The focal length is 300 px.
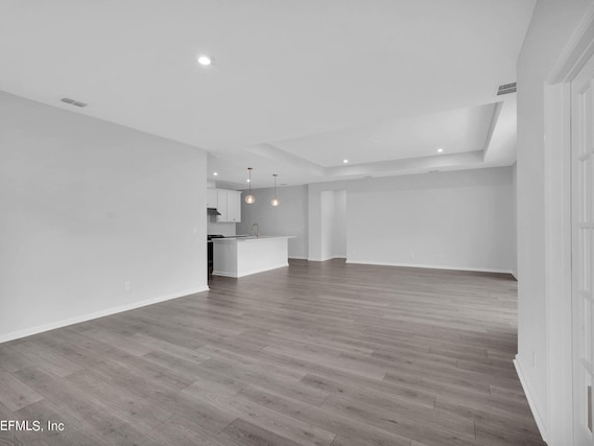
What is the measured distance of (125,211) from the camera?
4209mm

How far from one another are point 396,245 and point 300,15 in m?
7.80

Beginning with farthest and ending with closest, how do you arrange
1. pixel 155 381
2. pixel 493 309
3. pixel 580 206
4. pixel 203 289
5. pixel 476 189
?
pixel 476 189 → pixel 203 289 → pixel 493 309 → pixel 155 381 → pixel 580 206

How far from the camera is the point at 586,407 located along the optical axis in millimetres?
1532

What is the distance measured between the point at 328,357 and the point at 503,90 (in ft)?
11.2

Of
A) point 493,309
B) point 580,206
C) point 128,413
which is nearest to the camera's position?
point 580,206

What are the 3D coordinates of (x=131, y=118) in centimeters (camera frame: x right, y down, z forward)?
(-224, -141, 389)

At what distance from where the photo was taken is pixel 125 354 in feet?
9.14

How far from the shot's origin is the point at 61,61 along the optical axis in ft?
8.25

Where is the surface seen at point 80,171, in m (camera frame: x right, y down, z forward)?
(-2.79, -0.66, 3.69)

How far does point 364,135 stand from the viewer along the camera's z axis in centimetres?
566

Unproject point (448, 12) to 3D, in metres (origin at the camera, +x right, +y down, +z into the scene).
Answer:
(1.04, -1.46, 2.10)

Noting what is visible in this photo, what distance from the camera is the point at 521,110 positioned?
2.33 metres

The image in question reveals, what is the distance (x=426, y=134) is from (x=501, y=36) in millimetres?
3404

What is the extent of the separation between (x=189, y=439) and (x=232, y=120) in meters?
3.58

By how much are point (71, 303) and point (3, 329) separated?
0.66 m

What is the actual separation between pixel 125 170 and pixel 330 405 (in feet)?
13.2

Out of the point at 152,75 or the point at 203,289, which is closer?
the point at 152,75

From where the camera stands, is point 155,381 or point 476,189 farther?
point 476,189

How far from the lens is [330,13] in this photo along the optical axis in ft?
6.77

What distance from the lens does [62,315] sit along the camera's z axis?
351 centimetres

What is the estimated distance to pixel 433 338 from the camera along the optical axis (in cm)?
328
